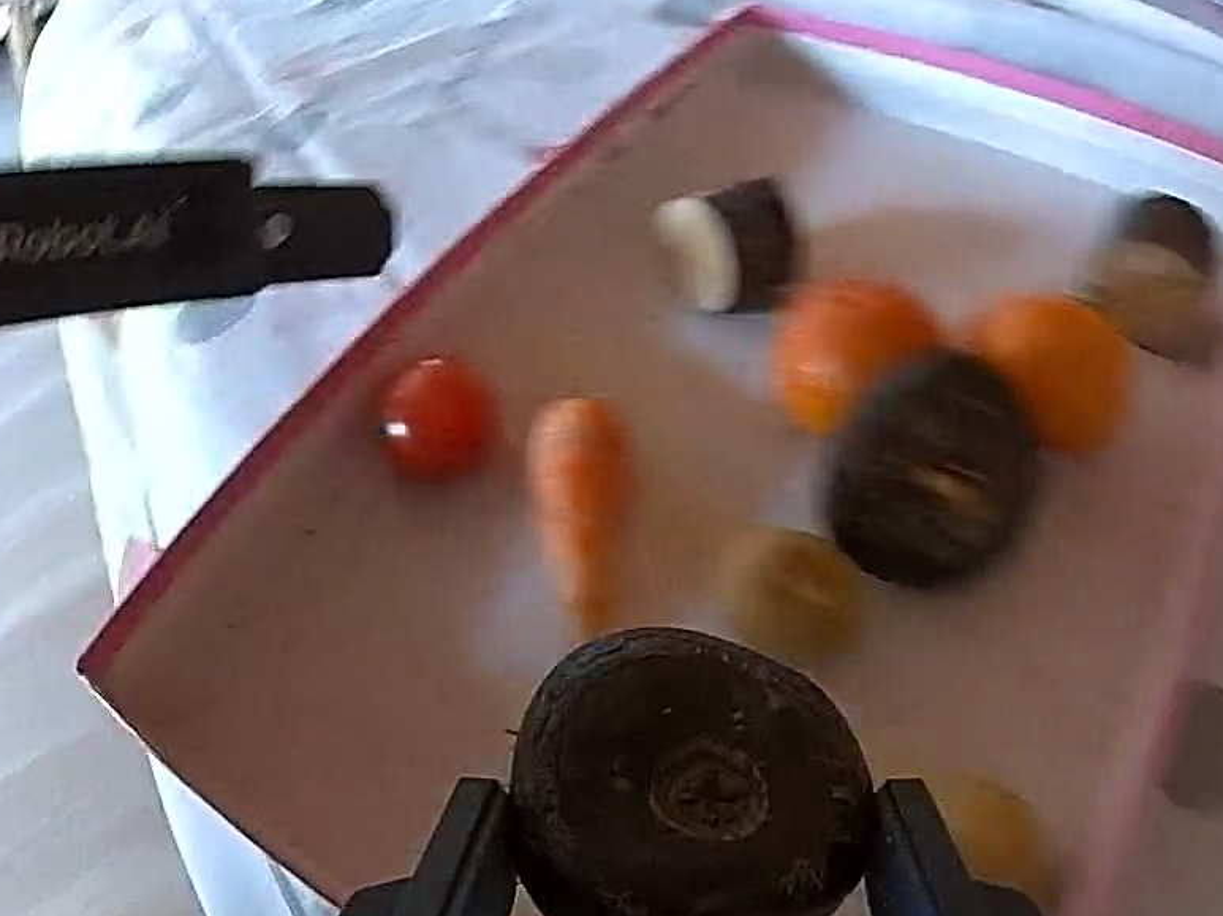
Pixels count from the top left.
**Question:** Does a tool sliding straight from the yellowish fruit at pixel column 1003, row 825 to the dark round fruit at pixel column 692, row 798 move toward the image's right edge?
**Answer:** no

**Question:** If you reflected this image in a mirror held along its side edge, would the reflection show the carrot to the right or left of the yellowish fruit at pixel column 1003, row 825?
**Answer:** right

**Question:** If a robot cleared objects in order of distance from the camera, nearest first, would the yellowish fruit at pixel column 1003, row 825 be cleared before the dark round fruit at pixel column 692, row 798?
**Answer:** no

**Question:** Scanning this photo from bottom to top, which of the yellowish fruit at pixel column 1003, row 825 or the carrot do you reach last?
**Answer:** the carrot

